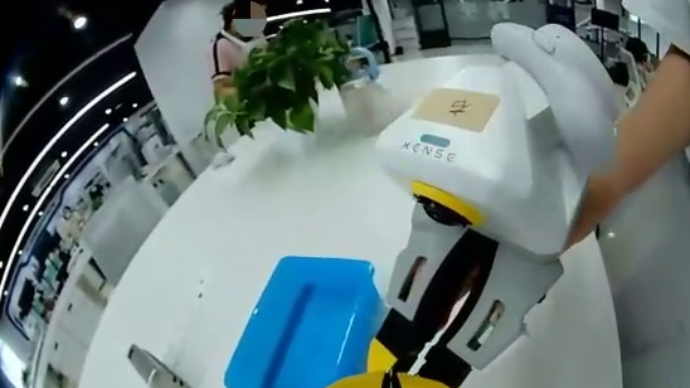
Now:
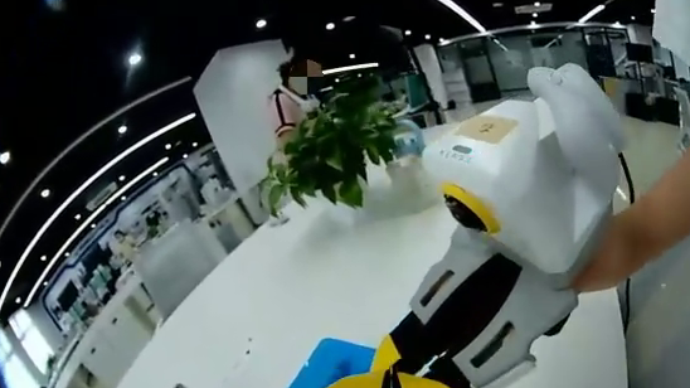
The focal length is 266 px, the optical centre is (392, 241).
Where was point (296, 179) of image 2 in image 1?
[245, 107]
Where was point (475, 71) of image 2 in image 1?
[426, 18]
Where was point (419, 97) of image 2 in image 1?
[369, 37]
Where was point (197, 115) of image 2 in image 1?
[137, 73]
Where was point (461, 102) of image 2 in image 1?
[409, 48]
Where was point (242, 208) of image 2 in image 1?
[183, 163]
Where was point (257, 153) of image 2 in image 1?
[196, 104]
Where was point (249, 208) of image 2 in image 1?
[191, 162]
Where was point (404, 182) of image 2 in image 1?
[357, 105]
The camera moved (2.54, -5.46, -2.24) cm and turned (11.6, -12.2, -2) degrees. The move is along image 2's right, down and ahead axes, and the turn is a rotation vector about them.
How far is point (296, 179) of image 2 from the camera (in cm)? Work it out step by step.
Same point in image 1: (245, 107)
Lens distortion: too large to triangulate
Depth ≈ 61.9 cm
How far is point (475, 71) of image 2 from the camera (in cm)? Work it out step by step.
Same point in image 1: (426, 18)
Lens distortion: too large to triangulate
Depth ≈ 452.6 cm
